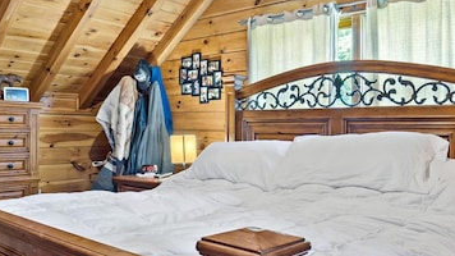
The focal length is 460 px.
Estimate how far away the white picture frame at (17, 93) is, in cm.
408.2
